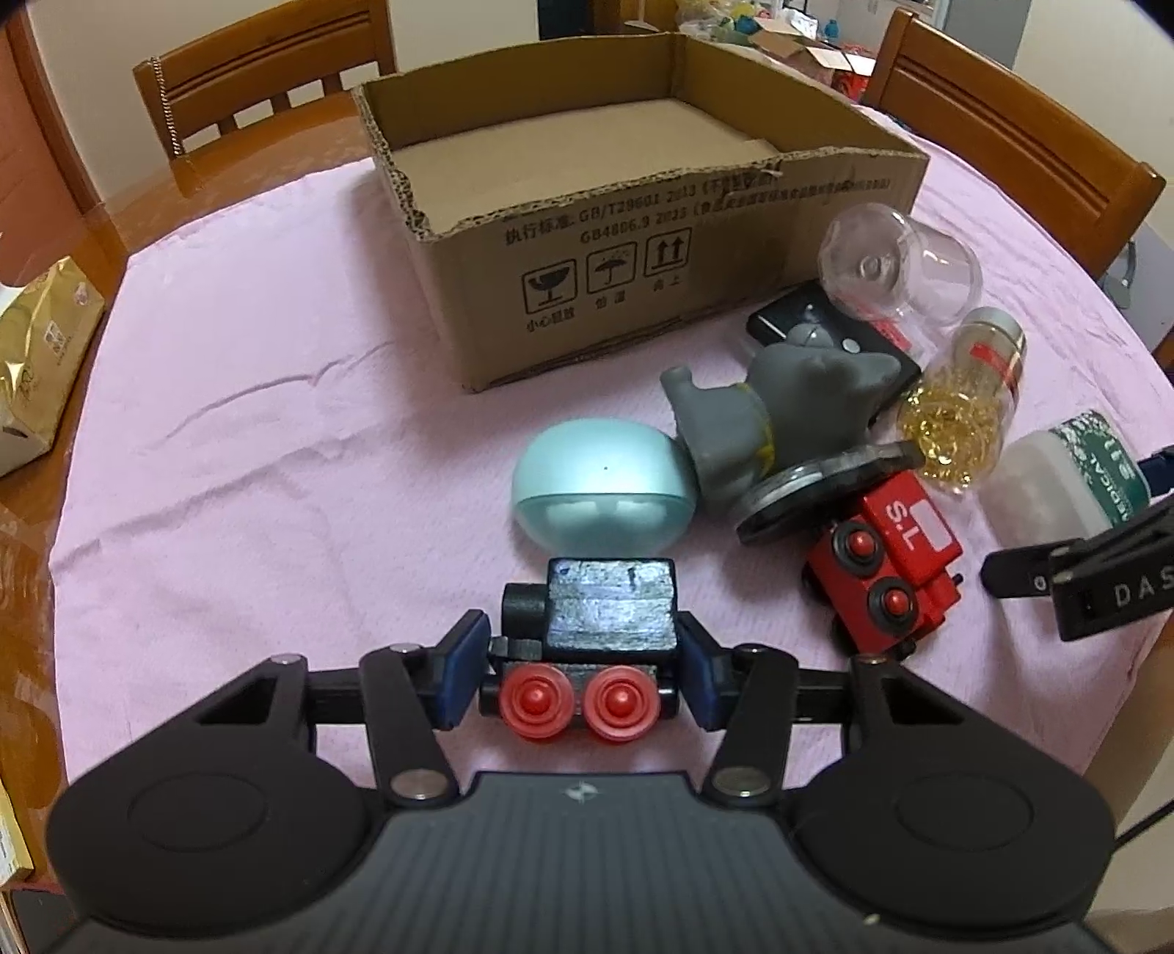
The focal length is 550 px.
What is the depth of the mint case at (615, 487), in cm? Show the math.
True size ≈ 5.7 cm
Edges: (511, 487), (695, 487)
Apparent size = 695 − 511 = 184 px
Depth = focal length × true size / apparent size = 550 × 5.7 / 184 = 17.0 cm
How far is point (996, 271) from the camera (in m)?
0.267
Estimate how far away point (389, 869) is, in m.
0.044
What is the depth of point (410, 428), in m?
0.200
